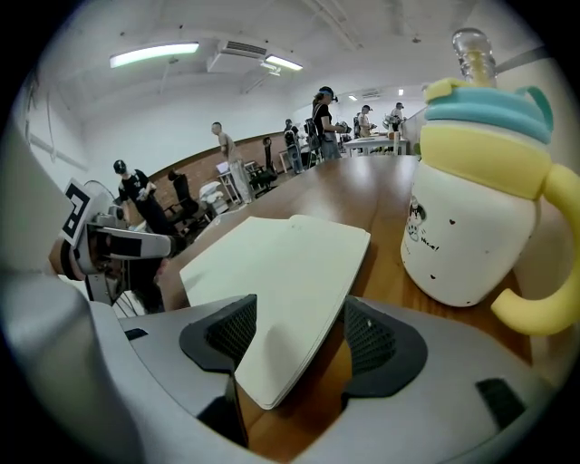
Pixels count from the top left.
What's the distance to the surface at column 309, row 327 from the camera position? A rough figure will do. Roughly 99 mm
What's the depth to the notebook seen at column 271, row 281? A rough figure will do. Roughly 147 mm
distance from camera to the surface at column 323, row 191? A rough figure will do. Roughly 363 mm
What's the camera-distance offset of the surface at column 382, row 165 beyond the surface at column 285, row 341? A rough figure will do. Roughly 374 mm
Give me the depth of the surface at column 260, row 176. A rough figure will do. Roughly 2707 mm
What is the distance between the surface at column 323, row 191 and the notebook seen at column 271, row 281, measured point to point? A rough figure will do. Roughly 289 mm
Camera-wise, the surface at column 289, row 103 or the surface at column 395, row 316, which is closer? The surface at column 395, row 316
